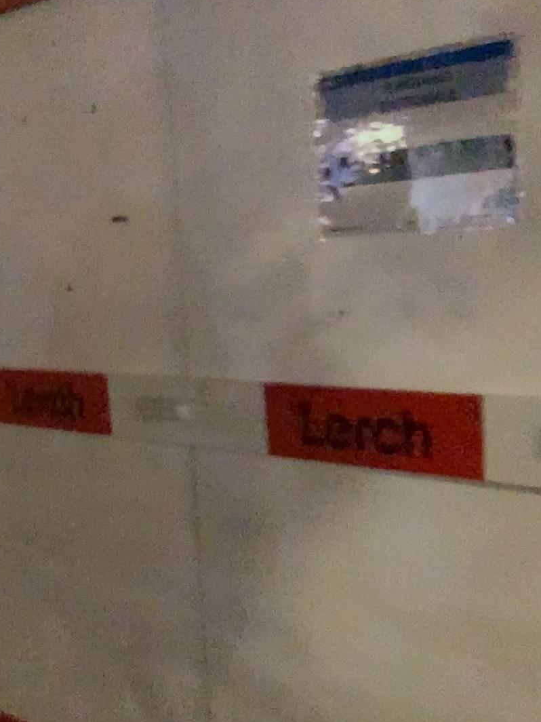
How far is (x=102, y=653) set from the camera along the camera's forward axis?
8.88 feet

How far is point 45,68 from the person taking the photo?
258cm

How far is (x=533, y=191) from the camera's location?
1.75 m

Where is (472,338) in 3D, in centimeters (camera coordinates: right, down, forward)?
(34, -4, 186)

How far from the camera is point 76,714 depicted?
2809mm

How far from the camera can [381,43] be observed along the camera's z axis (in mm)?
1915

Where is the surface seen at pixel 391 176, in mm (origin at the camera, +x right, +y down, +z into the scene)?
(212, -324, 1935)

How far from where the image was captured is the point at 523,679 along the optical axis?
1871mm

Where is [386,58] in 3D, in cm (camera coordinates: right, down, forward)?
(20, -52, 191)

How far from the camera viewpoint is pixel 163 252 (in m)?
2.38

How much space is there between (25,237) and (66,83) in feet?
1.30

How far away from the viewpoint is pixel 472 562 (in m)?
1.91

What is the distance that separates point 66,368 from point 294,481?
768 mm

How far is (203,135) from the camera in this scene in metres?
2.25

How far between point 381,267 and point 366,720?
0.88 meters

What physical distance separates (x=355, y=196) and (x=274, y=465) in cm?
57

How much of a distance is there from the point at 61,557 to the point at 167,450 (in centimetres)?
55
